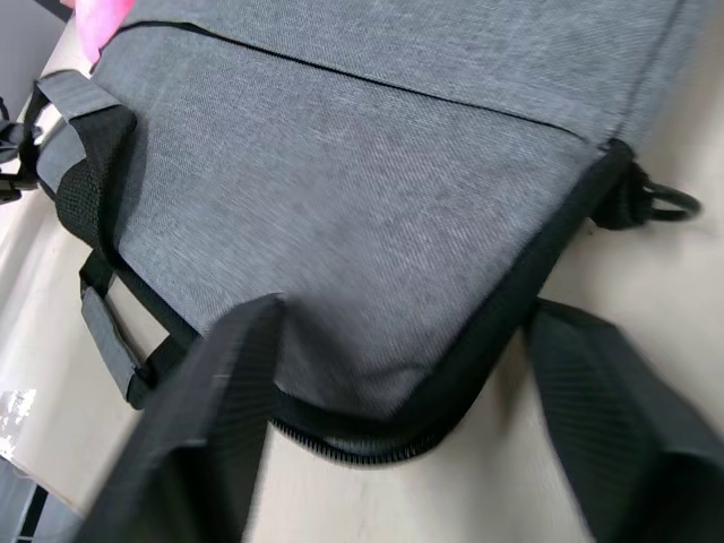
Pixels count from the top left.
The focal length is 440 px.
What distance separates the spot at (408, 330) from the camera?
1) 0.023 metres 2) 0.044 metres 3) 0.012 metres 4) 0.087 metres
=> 4
Quick one: depth of the spot at (19, 393)?
1) 0.280 metres 2) 0.198 metres 3) 0.397 metres
=> 1
Distance of the spot at (646, 250) relative to the spot at (674, 29)?
1) 0.075 metres 2) 0.047 metres 3) 0.121 metres
=> 2
Distance, the spot at (328, 303) to the spot at (408, 330)?
1) 0.021 metres 2) 0.035 metres
=> 1
Could you estimate how far the spot at (328, 303) is from the camera?
1) 0.032 metres 2) 0.056 metres 3) 0.174 metres 4) 0.099 metres
=> 4
How far off is the spot at (496, 413) from whoever took this picture?
1) 0.100 metres 2) 0.022 metres 3) 0.010 metres 4) 0.047 metres
=> 1
